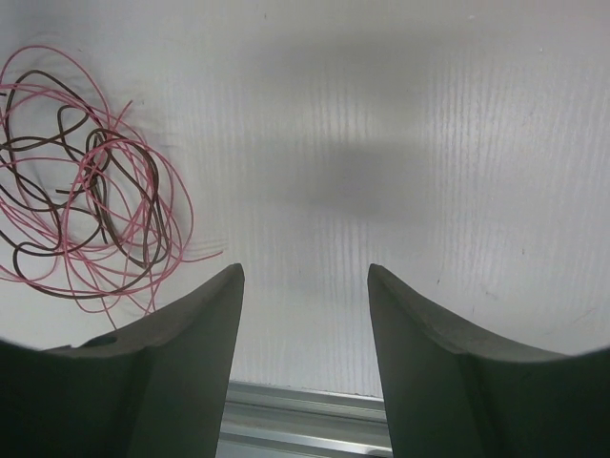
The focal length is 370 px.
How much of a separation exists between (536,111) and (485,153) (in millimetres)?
29

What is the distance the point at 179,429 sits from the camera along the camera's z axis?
3.09 inches

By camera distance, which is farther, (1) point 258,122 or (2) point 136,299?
(2) point 136,299

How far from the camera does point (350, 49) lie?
19.0cm

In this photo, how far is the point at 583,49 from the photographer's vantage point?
169 mm

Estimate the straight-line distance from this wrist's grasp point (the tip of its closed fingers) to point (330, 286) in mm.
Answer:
85

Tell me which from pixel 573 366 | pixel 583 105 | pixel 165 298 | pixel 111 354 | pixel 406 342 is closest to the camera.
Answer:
pixel 573 366

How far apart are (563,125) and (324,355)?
188mm

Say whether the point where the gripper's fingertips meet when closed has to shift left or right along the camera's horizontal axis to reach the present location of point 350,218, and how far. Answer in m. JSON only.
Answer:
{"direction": "right", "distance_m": 0.027}

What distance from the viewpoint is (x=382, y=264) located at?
0.220m

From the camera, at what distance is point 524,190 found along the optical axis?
192 mm

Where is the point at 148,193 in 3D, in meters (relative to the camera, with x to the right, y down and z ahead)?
(-0.102, -0.026, 0.240)

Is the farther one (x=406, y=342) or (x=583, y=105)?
(x=583, y=105)

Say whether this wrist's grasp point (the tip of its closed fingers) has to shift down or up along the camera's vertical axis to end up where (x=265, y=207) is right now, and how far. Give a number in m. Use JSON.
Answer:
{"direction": "up", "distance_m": 0.034}

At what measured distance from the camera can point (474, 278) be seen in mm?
211

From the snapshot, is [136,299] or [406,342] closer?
[406,342]

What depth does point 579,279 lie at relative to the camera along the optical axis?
0.198 metres

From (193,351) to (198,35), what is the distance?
0.184 meters

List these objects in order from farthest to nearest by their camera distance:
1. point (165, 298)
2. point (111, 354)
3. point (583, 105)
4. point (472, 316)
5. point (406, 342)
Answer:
point (165, 298)
point (472, 316)
point (583, 105)
point (406, 342)
point (111, 354)

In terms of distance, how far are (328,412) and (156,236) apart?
6.77 inches

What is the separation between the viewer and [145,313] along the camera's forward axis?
0.270 meters

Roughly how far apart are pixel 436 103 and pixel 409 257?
8.4 centimetres

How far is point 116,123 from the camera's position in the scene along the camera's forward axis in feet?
0.757

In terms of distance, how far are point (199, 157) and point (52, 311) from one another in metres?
0.183

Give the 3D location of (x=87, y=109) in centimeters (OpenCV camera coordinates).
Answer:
(-13.8, -7.9, 23.2)

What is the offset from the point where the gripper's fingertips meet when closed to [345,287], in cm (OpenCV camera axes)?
(2.6, 1.5, 8.0)

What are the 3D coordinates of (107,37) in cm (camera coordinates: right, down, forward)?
(-11.7, -11.5, 21.7)
